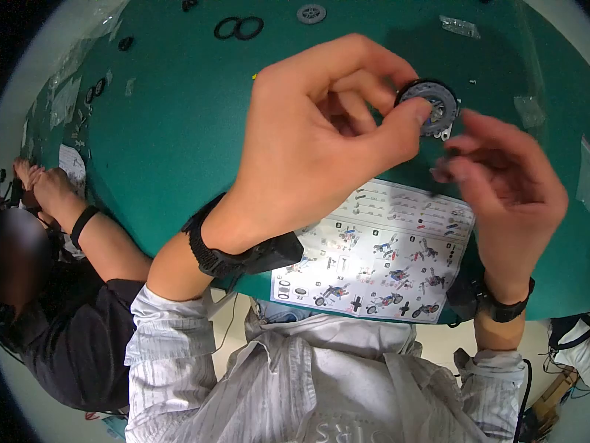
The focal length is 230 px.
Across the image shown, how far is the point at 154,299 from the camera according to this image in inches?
8.84

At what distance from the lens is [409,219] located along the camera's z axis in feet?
0.735

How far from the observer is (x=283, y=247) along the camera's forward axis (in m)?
0.206

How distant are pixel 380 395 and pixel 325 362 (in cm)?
9.9

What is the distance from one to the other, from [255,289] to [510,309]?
0.994 ft

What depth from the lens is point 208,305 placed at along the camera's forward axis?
2.293 feet

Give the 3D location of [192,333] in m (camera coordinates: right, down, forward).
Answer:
(-0.128, 0.130, 0.230)

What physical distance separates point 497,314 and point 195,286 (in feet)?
1.088

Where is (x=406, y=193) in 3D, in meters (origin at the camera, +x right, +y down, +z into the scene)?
(0.117, -0.031, 0.219)

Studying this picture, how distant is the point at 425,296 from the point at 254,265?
0.211 meters

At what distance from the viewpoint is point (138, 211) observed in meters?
0.284

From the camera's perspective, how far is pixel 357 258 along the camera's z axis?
0.798 feet

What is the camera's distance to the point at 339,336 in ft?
1.133

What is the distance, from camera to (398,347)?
14.13 inches

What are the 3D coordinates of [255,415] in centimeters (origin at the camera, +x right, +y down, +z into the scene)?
(-5.6, 22.8, 19.5)

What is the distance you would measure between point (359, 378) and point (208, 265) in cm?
25.6

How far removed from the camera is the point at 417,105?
89 mm
